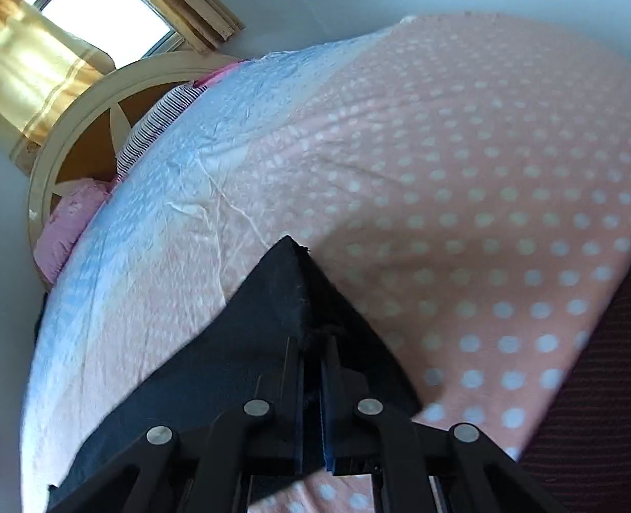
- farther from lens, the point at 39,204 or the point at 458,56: the point at 39,204
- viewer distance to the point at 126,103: 1.396 meters
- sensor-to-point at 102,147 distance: 1.441 meters
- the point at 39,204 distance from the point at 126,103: 0.841 meters
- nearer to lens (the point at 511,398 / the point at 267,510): the point at 511,398
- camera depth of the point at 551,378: 0.106 meters
